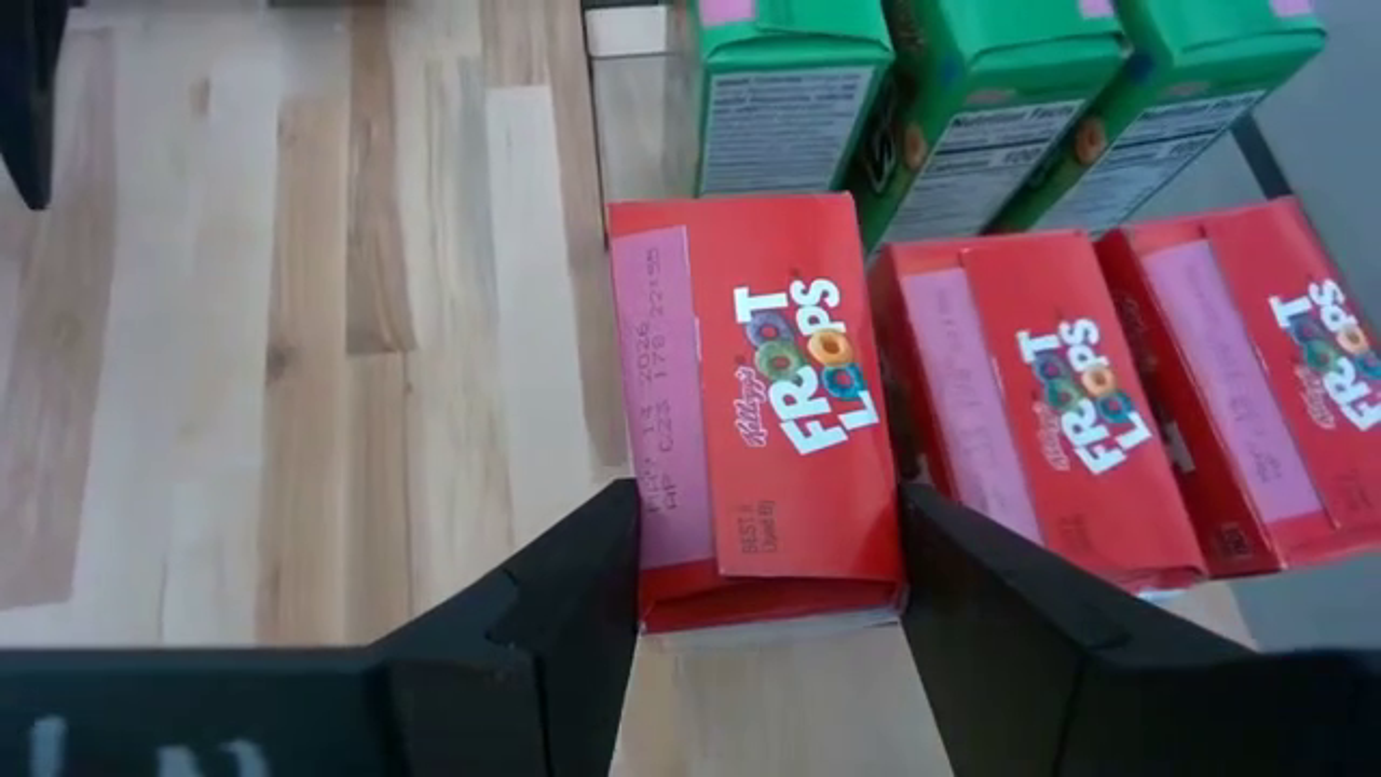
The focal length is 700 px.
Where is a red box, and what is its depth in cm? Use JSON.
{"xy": [1028, 428], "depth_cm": 12.2}
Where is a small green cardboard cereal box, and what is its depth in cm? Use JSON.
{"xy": [784, 61], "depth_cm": 15.2}
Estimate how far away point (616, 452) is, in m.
0.394
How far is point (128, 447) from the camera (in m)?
0.374
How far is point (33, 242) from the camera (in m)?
0.409
